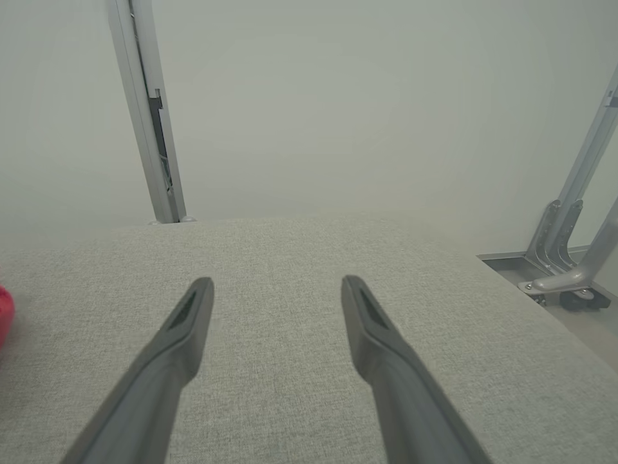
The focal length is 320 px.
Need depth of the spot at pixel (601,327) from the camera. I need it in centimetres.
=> 79.3
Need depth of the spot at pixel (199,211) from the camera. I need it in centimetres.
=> 71.0
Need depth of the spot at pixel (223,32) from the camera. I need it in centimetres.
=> 56.9
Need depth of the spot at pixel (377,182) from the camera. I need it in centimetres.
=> 77.4
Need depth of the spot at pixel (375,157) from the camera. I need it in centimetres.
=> 74.5
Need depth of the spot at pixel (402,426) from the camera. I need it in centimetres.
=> 6.3
